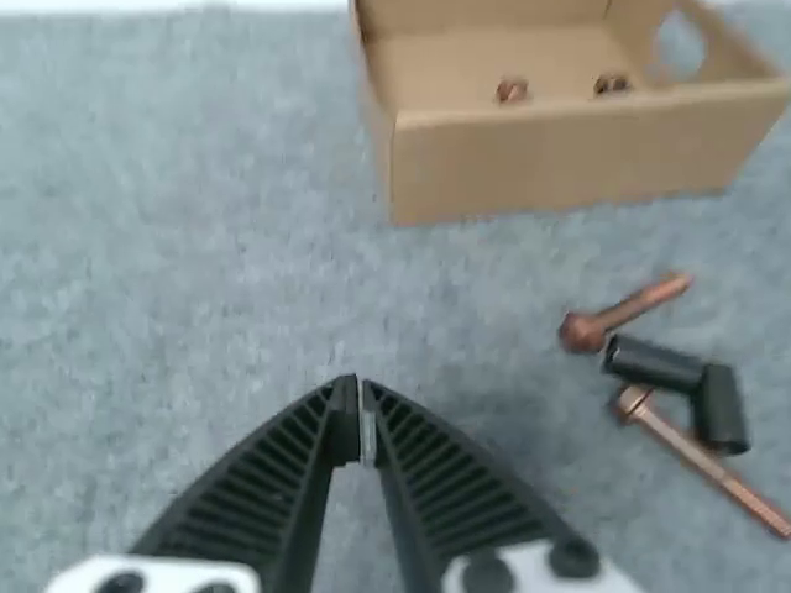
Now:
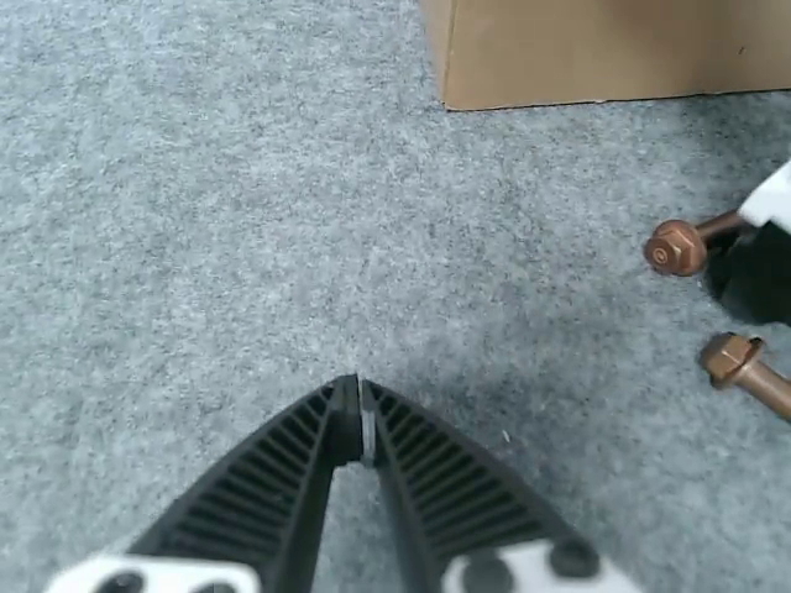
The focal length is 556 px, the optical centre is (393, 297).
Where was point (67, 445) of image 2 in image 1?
[85, 522]
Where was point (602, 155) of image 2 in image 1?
[520, 257]
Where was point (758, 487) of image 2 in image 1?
[657, 521]
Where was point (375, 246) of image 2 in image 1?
[340, 340]
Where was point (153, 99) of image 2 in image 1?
[156, 225]
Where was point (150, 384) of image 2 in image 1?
[155, 465]
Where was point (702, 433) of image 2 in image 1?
[612, 478]
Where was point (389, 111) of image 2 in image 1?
[348, 226]
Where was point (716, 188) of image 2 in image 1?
[613, 281]
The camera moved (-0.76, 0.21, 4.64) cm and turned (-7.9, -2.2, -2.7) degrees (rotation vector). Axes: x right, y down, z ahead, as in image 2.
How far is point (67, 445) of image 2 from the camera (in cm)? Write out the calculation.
Same point in image 1: (85, 522)
Lens distortion: small
Corrected for the turn = (85, 522) rotated by (7.9, 2.2, 2.7) degrees = (117, 420)
Shift in x = 117 - 67 = 50 px
Pixels from centre = 117 - 393 = -276 px
Depth = (focal length · move right - pixels from centre · move ahead) / shift = (556 · (-0.76) - (-276) · 4.64) / 50 = (-422.56 - (-1280.64)) / 50 = 858.08 / 50 = 17.2 cm
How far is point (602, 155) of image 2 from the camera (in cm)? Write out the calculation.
Same point in image 1: (520, 257)
Lens distortion: small
Corrected for the turn = (520, 257) rotated by (7.9, 2.2, 2.7) degrees = (549, 185)
Shift in x = 549 - 602 = -53 px
Pixels from centre = 549 - 393 = 156 px
Depth = (focal length · move right - pixels from centre · move ahead) / shift = (556 · (-0.76) - 156 · 4.64) / (-53) = (-422.56 - 723.84) / (-53) = -1146.4 / (-53) = 21.6 cm
